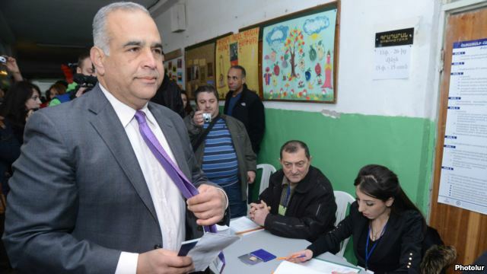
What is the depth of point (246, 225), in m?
2.080
